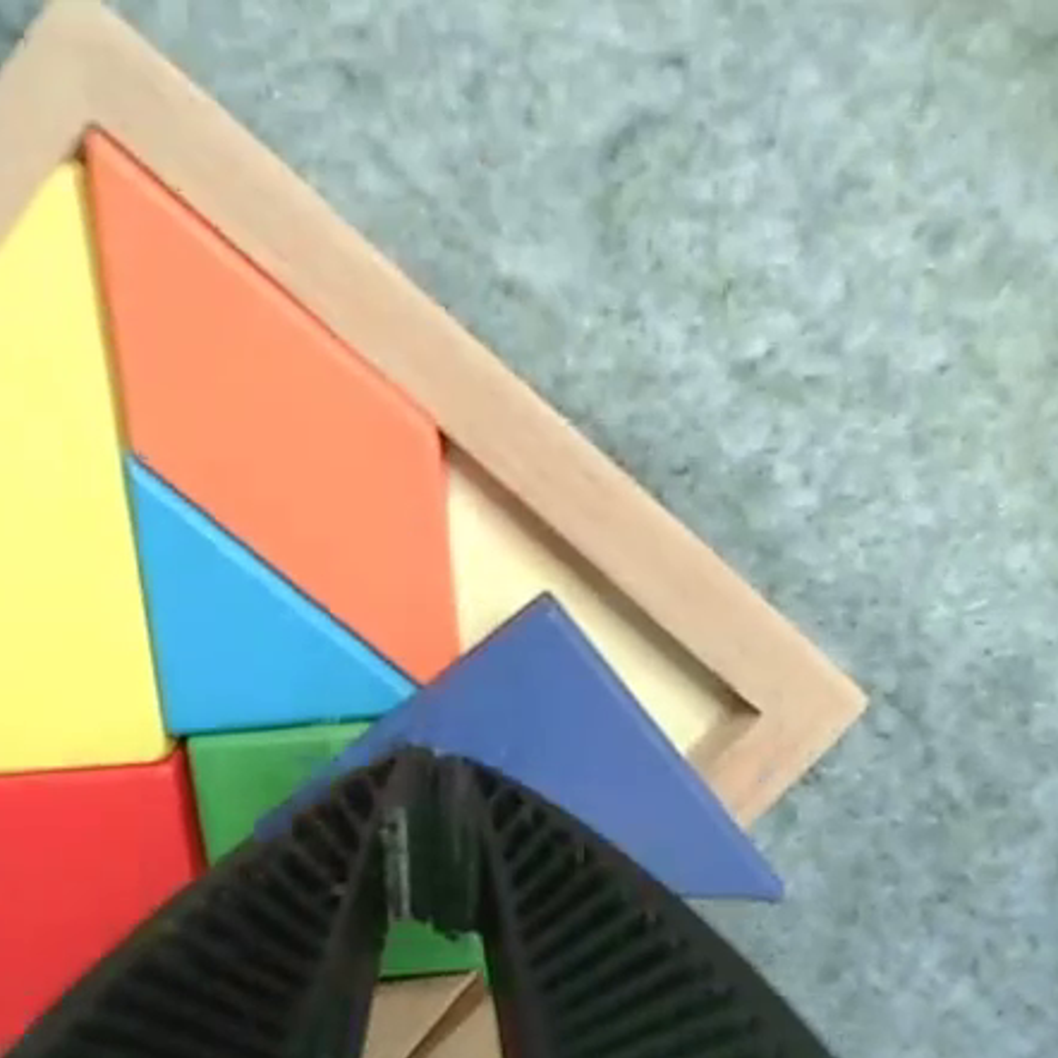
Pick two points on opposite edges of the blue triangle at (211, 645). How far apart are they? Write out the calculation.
Real size ≈ 2.2 cm
Endpoints: (162, 706), (273, 570)
Size in pixels = √((273 - 162)² + (706 - 570)²) = 176 px
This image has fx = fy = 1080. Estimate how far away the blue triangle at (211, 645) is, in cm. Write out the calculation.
Distance = focal length × real size / size in pixels = 1080 × 2.2 / 176 = 13.5 cm
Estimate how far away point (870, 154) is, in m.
0.13
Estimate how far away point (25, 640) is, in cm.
12.9
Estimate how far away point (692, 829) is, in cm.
12.7
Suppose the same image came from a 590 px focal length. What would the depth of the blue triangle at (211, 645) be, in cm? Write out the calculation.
Distance = focal length × real size / size in pixels = 590 × 2.2 / 176 = 7.4 cm
